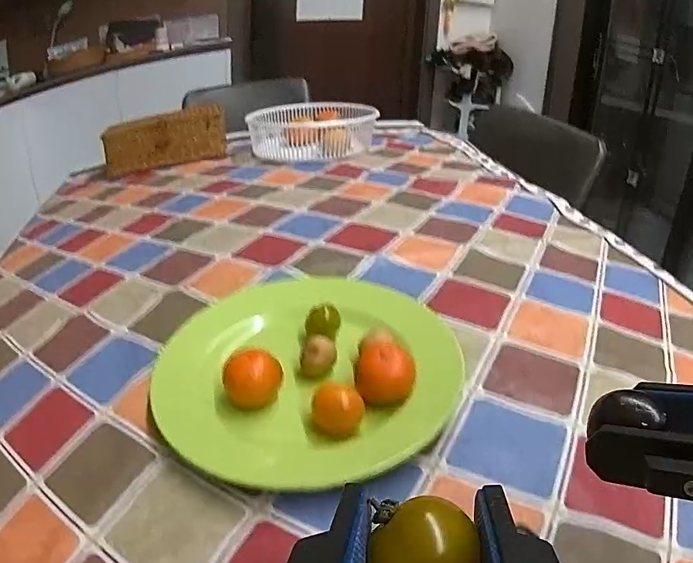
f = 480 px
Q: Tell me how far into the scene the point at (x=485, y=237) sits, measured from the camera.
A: About 55.3 cm.
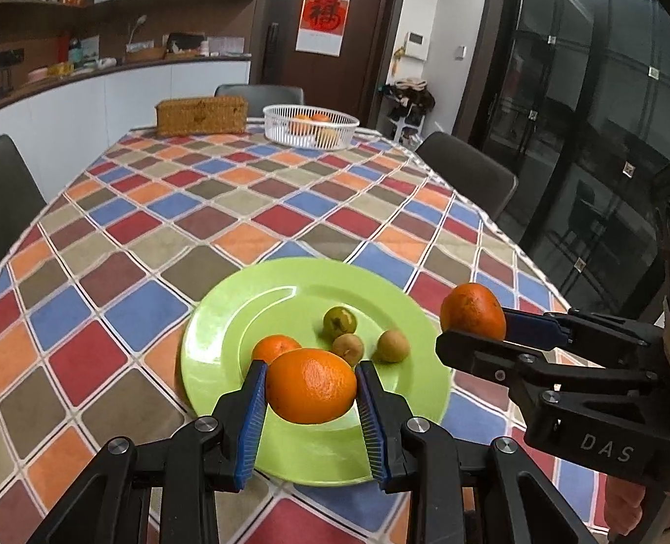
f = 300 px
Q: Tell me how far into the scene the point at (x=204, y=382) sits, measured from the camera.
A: About 18.7 cm.
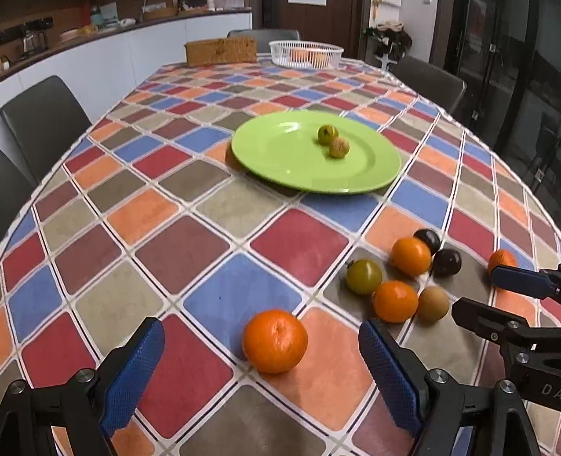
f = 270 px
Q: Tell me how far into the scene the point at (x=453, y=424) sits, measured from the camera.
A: About 4.6 cm.
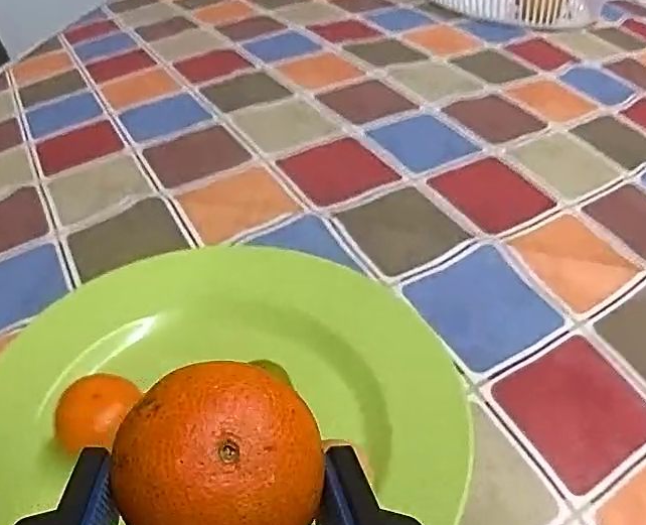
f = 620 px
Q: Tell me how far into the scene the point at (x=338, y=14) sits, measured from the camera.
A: About 67.6 cm.
